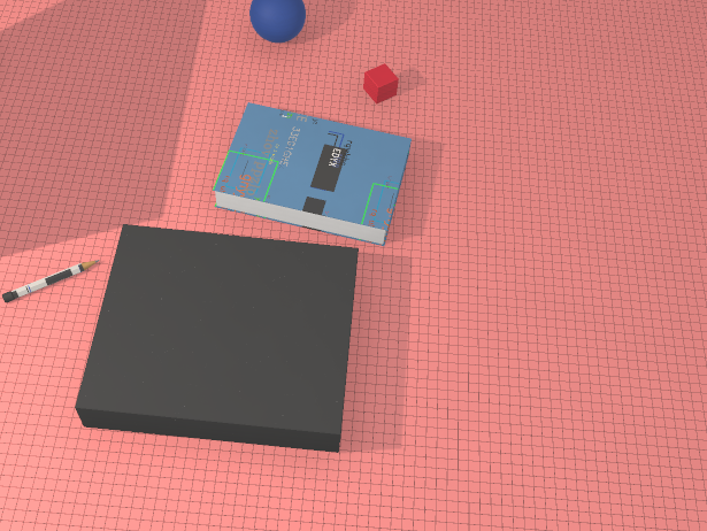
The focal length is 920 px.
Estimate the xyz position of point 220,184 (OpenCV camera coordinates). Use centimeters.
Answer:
(-13.9, -8.4, 96.5)

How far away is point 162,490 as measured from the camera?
2.677ft

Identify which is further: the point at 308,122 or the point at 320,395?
the point at 308,122

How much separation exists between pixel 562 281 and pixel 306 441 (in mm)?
325

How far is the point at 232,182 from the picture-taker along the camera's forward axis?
967 millimetres

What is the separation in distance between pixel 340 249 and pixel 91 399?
10.83 inches

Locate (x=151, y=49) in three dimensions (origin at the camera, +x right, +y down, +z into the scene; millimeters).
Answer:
(-241, -256, 1104)

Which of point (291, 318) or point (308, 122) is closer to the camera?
point (291, 318)

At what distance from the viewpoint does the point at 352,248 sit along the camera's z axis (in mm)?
914

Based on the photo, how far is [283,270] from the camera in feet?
2.94

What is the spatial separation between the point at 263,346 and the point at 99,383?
15.0 centimetres

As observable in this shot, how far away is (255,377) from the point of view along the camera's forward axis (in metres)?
0.83

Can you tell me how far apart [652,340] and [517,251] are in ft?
0.54

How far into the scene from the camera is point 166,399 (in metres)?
0.81

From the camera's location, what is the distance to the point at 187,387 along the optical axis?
2.697 feet

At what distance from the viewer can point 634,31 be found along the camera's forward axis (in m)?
1.17
